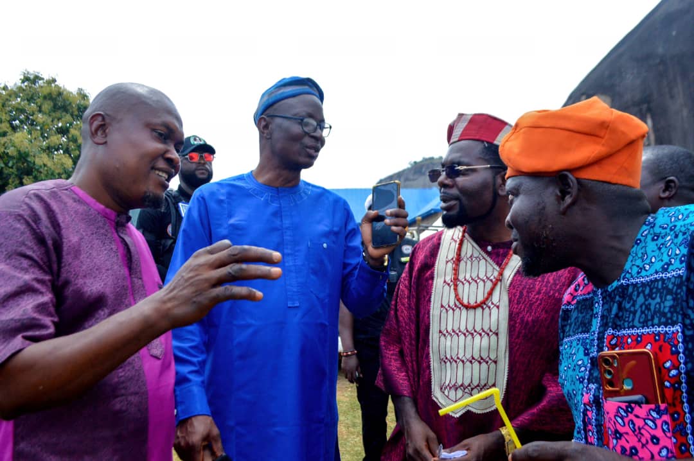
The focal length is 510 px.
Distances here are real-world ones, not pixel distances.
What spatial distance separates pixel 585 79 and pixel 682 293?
6498 millimetres

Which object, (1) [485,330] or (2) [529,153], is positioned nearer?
(2) [529,153]

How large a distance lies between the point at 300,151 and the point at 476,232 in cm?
101

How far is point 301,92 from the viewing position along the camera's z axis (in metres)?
2.82

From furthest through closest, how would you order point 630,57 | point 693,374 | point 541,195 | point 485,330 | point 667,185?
1. point 630,57
2. point 667,185
3. point 485,330
4. point 541,195
5. point 693,374

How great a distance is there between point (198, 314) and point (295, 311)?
42.9 inches

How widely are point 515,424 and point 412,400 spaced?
51cm

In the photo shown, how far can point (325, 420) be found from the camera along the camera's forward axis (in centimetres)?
245

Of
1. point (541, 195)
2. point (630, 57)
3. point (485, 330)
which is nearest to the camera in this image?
point (541, 195)

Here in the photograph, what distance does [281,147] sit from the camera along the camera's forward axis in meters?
2.71

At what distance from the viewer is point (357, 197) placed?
51.6ft

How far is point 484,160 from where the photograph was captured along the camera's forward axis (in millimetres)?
2590

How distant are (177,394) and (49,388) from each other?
87 centimetres

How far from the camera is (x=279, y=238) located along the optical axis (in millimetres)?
2564

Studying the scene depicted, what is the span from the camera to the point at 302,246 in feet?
8.41

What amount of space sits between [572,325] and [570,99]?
649 centimetres

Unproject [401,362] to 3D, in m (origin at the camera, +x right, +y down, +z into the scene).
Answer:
(0.28, 0.66, 2.55)

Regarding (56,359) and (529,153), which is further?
(529,153)

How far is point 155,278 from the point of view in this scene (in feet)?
6.60

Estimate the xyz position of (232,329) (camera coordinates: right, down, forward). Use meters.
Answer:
(-0.53, 0.46, 2.37)

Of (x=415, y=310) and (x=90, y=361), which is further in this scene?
(x=415, y=310)

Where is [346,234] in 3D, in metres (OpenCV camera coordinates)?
(0.00, 0.02, 2.81)

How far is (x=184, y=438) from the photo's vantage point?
6.81 ft
